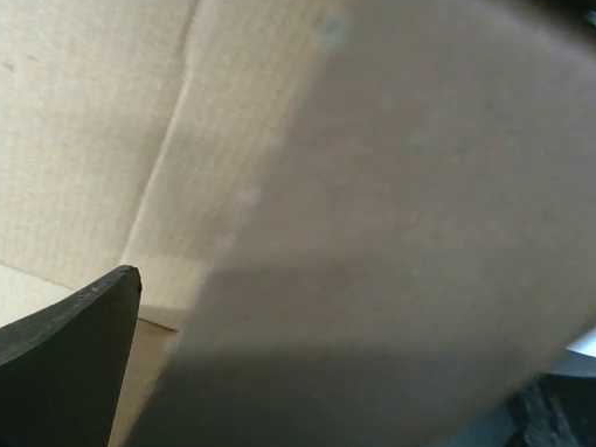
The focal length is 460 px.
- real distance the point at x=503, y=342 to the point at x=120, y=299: 10 centimeters
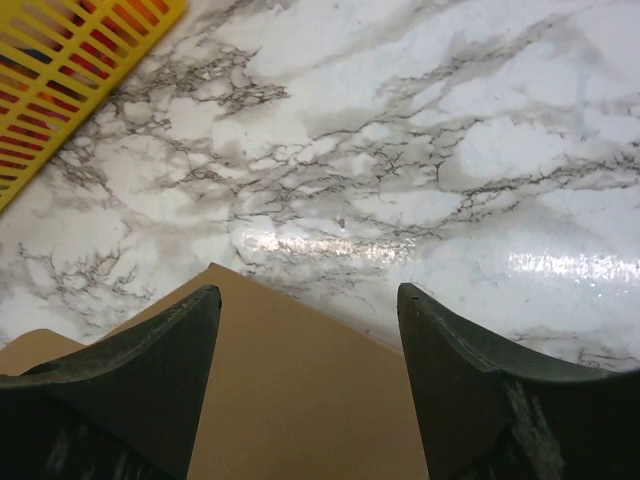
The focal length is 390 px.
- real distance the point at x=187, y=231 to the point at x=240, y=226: 5 centimeters
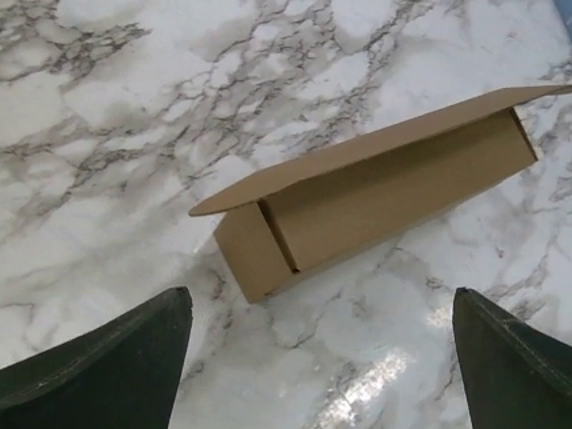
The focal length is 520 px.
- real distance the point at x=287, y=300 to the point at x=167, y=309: 20 centimeters
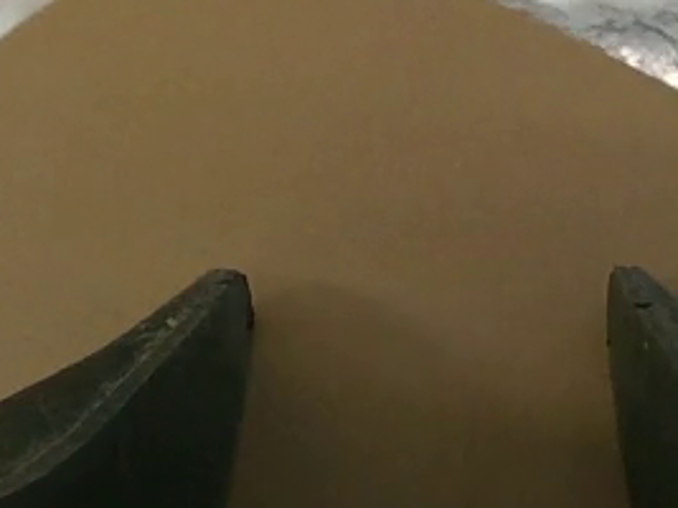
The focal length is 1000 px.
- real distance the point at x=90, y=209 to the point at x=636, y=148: 9 centimeters
